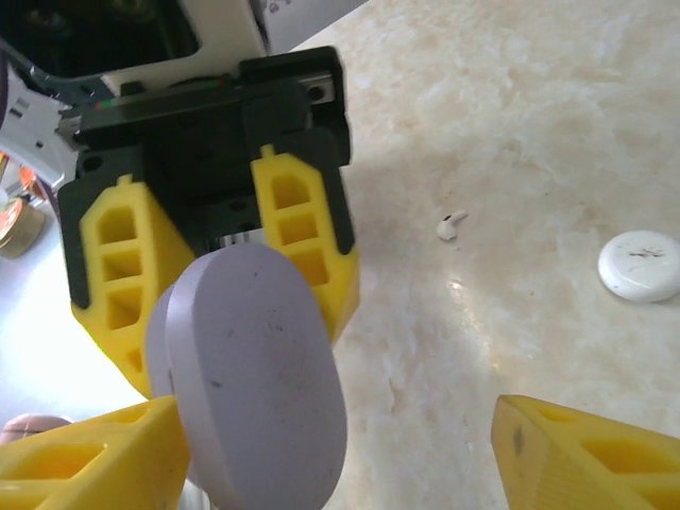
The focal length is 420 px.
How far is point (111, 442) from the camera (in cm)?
7.0
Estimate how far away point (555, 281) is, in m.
0.303
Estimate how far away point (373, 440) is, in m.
0.305
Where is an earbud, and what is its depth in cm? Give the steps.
Position in the image: (451, 223)
Opposite edges: (439, 238), (466, 211)
Apparent span = √((466 - 439)² + (238 - 211)²) = 38 px
Real span ≈ 3.4 cm
Depth = focal length · real span / apparent span = 420 · 3.4 / 38 = 37.6 cm
